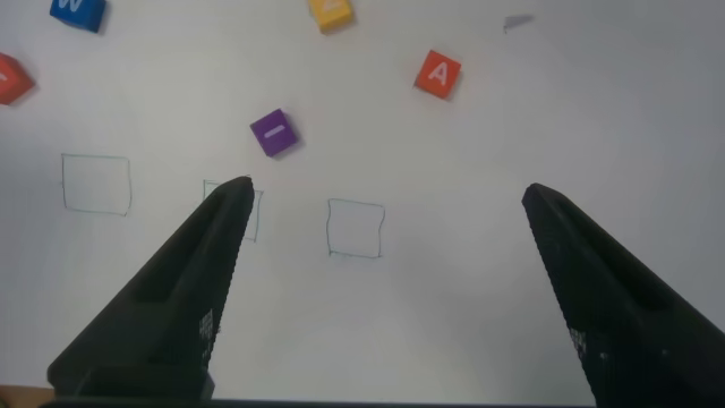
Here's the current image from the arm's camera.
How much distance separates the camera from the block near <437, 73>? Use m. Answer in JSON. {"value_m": 0.309}
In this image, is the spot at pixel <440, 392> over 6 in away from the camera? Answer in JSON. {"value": true}
